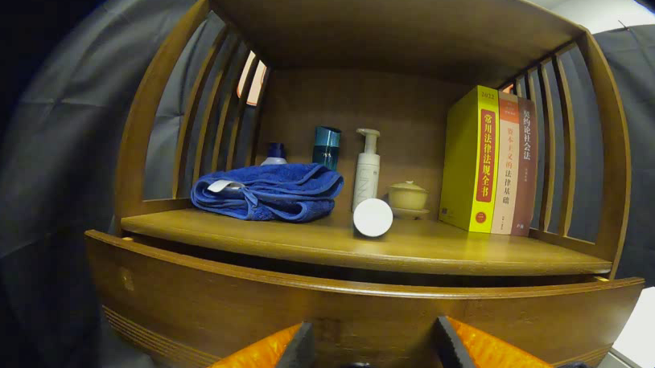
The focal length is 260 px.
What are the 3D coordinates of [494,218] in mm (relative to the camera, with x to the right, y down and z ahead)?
(321, 67, 433)

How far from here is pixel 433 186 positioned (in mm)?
651

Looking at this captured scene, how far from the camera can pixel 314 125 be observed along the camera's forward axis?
0.695 m

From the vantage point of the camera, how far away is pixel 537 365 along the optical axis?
58 mm

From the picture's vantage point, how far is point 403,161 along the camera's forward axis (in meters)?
0.661

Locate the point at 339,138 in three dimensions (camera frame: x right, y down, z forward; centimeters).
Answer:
(2.7, -13.5, 67.5)

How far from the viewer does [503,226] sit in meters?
0.428

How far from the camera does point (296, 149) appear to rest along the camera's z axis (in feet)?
2.306

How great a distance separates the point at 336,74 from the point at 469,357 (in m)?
0.750

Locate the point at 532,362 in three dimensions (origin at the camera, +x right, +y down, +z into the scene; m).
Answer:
(0.086, 0.086, 0.061)

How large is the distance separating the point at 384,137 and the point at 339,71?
0.254m

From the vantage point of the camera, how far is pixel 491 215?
43.5 cm

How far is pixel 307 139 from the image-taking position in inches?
27.48

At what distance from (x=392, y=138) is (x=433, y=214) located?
25.4 cm

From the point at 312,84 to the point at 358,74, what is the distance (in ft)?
0.421

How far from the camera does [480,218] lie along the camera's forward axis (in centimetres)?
43.8
